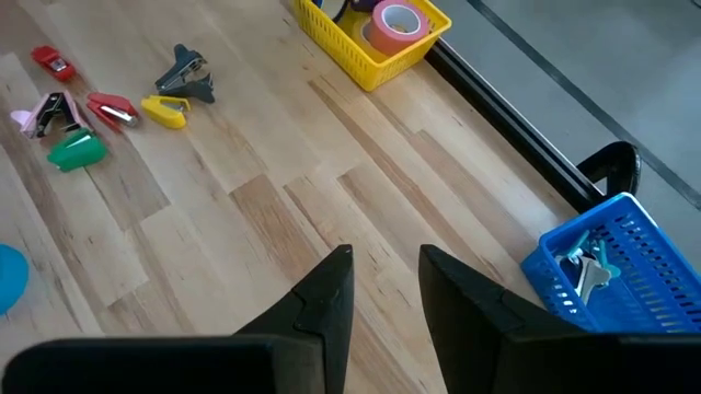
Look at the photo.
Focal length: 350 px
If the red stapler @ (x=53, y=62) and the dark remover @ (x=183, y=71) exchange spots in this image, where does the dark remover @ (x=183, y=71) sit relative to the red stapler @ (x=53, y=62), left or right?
left
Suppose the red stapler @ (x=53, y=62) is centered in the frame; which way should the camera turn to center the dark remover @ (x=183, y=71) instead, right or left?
right
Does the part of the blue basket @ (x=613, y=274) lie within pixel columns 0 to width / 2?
no
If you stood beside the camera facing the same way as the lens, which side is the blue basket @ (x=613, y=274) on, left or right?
right
